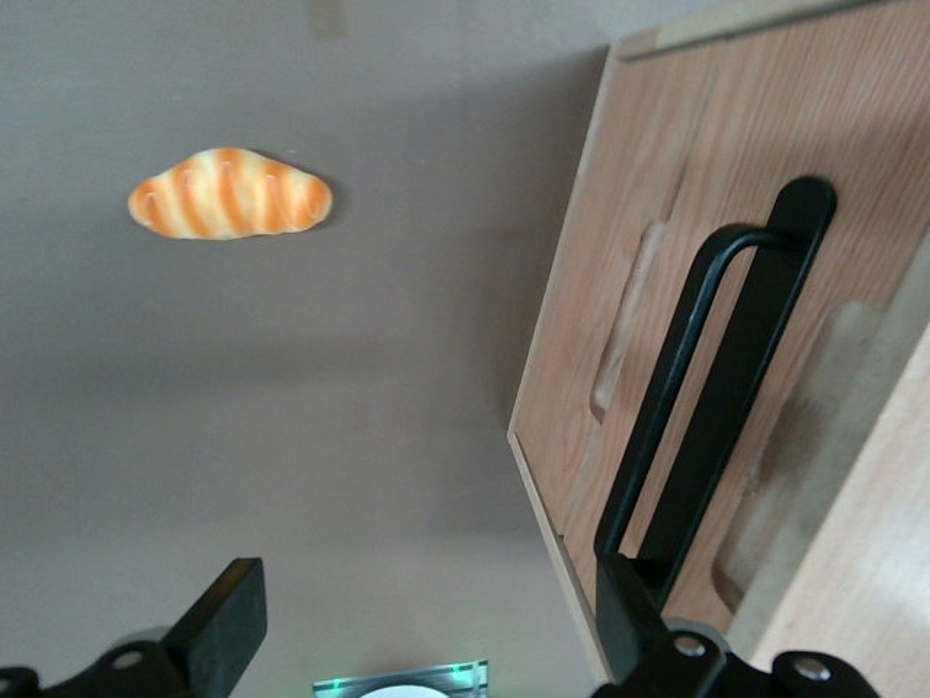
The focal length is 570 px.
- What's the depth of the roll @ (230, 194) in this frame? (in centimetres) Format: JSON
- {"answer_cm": 38.7}
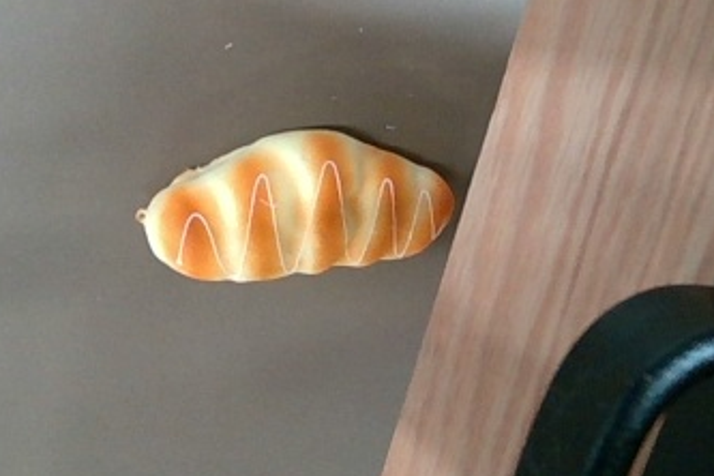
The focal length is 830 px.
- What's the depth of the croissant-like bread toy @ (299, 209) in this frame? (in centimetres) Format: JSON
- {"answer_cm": 33.5}
